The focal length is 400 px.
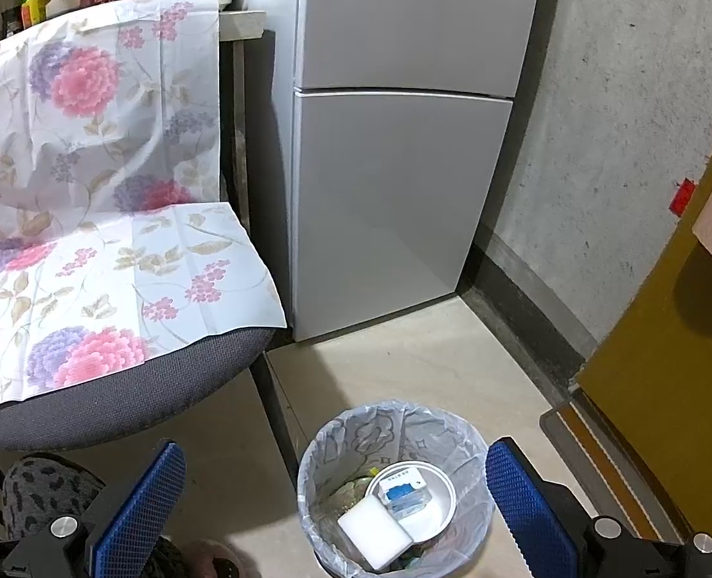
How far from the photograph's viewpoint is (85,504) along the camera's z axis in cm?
27.7

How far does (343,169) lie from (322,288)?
0.28 m

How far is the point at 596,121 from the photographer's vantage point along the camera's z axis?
2.278 feet

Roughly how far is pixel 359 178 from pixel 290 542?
2.297ft

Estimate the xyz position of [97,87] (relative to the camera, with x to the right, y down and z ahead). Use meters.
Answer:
(-0.372, -0.315, 0.441)

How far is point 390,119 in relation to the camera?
671mm

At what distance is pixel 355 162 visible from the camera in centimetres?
70.0

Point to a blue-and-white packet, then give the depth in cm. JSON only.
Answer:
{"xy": [404, 492], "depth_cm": 53.9}

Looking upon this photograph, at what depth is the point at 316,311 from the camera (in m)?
0.92

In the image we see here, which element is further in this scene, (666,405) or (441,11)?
(666,405)

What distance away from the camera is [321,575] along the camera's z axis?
1.905ft

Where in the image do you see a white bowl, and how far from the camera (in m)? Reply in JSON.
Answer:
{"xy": [436, 512], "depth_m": 0.554}

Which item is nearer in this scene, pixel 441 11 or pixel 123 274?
pixel 123 274

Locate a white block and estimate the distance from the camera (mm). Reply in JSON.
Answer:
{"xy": [373, 531], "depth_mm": 495}

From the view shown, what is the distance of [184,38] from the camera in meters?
0.46

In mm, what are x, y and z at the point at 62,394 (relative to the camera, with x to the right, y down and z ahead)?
(-287, 94, 298)

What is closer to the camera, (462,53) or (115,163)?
(115,163)

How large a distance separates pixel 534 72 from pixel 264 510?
1.14 m

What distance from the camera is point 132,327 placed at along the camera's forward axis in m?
0.37

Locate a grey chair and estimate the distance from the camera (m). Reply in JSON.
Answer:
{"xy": [124, 399], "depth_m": 0.314}

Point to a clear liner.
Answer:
(394,457)

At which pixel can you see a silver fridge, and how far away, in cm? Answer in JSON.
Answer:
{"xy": [394, 155], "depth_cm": 73.2}

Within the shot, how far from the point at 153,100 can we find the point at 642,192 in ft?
2.96
